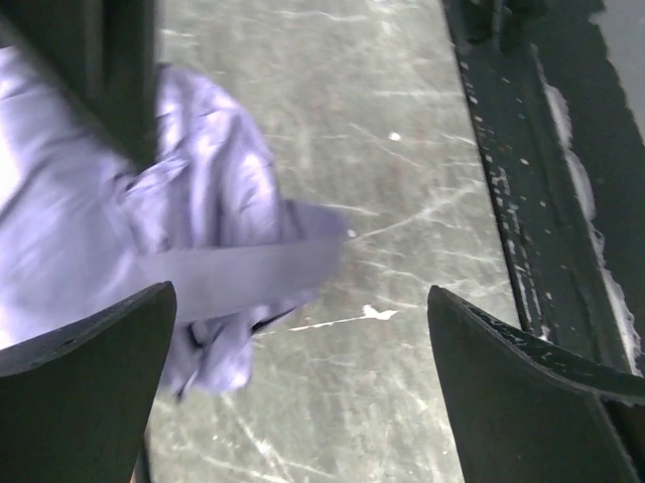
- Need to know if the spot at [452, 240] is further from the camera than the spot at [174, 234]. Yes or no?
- yes
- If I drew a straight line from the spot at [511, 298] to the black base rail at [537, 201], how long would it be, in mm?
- approximately 86 mm
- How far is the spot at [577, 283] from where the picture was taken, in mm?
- approximately 348 mm
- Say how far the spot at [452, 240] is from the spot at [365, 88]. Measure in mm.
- approximately 191 mm
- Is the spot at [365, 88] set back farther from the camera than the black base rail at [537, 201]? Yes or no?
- yes
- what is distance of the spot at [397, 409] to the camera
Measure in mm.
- approximately 391 mm
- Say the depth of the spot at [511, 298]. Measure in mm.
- approximately 370 mm
